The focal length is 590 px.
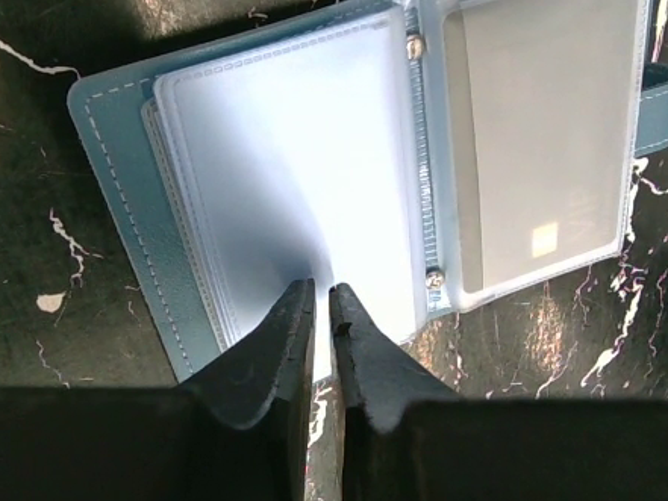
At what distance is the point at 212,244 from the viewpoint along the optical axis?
140 mm

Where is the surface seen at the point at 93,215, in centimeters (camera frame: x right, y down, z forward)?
(-5.5, -0.8, 13.3)

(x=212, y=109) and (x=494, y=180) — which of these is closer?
(x=212, y=109)

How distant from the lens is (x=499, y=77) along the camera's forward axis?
0.145m

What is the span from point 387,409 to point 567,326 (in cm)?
18.2

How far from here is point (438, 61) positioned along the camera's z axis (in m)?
0.140

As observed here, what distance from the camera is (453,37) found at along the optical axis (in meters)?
0.136

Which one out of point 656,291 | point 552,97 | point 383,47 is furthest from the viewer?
point 656,291

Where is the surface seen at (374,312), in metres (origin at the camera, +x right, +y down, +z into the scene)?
(0.008, 0.012, 0.119)

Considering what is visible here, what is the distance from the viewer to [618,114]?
0.534ft

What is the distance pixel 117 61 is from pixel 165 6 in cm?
1.5

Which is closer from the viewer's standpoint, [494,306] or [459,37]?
[459,37]

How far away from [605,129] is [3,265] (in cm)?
15.7

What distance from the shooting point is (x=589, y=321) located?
0.239 metres

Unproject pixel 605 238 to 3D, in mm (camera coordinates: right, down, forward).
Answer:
(86, -4, 187)

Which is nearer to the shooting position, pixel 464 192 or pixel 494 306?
pixel 464 192

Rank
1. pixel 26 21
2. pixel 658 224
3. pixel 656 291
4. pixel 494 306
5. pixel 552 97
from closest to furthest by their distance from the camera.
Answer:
pixel 26 21 < pixel 552 97 < pixel 494 306 < pixel 658 224 < pixel 656 291

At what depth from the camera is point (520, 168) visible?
0.530 feet

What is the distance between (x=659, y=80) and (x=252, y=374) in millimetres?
150

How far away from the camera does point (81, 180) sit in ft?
0.420

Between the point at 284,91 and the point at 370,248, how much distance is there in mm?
51

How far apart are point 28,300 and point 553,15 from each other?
5.61 inches

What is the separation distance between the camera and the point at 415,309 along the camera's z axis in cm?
18.0
